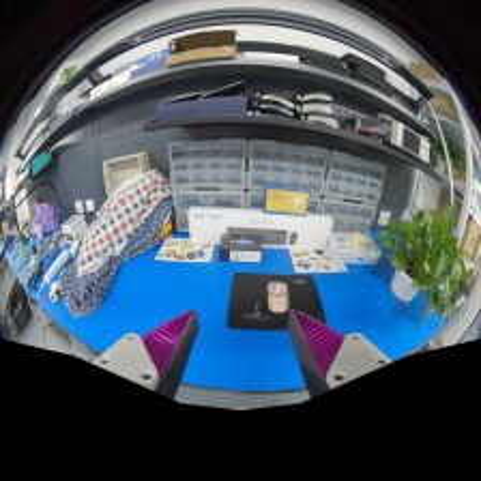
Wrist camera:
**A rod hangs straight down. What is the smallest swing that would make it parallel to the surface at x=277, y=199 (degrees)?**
~0°.

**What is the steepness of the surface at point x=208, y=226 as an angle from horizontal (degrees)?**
~90°.

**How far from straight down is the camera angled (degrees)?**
~57°.

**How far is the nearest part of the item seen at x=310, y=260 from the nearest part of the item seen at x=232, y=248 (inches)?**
~4.6 in.

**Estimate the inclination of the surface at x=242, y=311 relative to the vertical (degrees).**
~90°.

